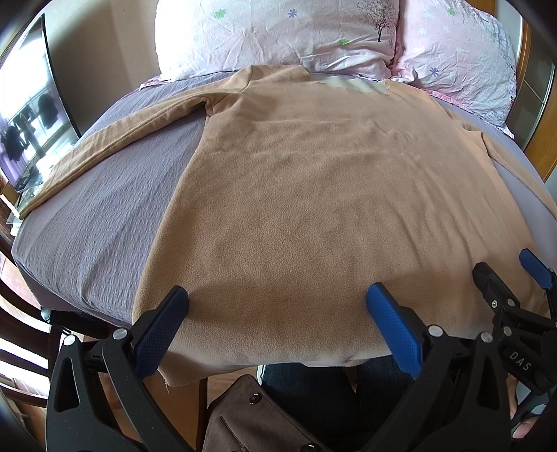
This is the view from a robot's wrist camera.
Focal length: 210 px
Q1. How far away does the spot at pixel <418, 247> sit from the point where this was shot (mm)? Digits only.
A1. 123

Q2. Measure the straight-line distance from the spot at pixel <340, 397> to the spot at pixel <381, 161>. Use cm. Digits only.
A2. 31.3

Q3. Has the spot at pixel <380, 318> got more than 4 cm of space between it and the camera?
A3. yes

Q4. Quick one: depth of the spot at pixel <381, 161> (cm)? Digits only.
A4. 17.2

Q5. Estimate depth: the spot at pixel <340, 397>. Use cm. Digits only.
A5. 23.1

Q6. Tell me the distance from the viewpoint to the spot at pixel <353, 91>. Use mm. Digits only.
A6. 274

